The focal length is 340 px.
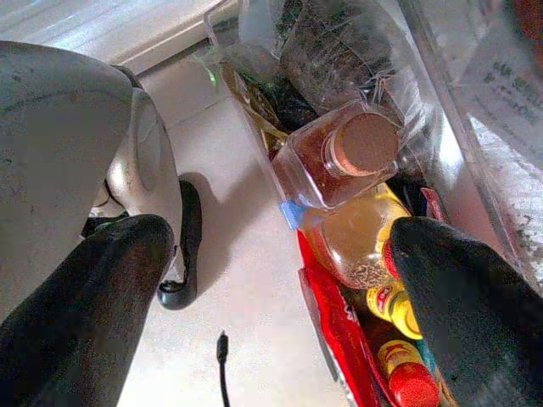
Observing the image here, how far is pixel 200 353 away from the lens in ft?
1.930

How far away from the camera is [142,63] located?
500 mm

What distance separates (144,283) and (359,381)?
27.0 centimetres

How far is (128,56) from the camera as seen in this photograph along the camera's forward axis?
1.578 ft

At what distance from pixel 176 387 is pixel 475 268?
64.1 cm

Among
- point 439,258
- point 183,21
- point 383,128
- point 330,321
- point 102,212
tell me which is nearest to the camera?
point 439,258

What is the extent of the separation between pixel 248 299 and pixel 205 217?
16.1 centimetres

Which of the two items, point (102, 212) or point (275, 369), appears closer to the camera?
point (102, 212)

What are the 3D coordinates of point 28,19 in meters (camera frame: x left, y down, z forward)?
(0.308, -0.227, 0.436)

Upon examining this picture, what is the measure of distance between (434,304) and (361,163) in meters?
0.126

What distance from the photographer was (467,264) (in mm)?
71

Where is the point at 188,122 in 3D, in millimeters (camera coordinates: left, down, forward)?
(145, -135, 606)

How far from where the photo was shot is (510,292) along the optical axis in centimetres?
6.3

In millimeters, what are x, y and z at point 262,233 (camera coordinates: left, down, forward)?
(15, 60, 599)

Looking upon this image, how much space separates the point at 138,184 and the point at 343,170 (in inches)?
5.87

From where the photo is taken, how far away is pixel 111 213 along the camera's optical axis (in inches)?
9.95

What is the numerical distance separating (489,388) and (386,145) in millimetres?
147

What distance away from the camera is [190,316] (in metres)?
0.590

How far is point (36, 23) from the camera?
0.440 metres

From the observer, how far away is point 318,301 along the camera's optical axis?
33.5cm

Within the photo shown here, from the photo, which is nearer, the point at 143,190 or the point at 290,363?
the point at 143,190

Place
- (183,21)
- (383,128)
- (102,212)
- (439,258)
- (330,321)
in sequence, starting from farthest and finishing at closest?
(183,21) → (330,321) → (102,212) → (383,128) → (439,258)

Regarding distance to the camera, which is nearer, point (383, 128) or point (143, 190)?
point (383, 128)
